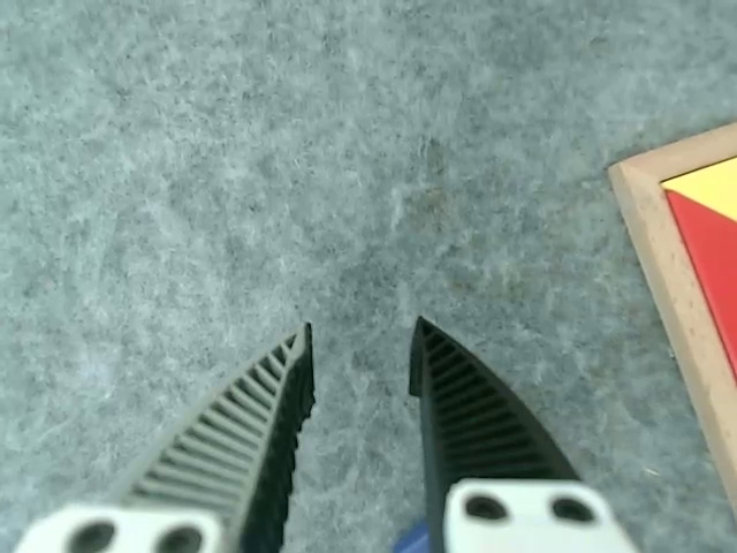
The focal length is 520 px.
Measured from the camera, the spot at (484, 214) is 6.2 in away.
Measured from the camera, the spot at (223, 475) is 3.3 in away.
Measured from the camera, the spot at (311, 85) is 6.3 in away.
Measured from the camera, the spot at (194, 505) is 3.1 in away.
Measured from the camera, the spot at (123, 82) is 6.3 in away.
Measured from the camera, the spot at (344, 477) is 6.0 in away.
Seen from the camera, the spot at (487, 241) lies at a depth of 6.2 in.
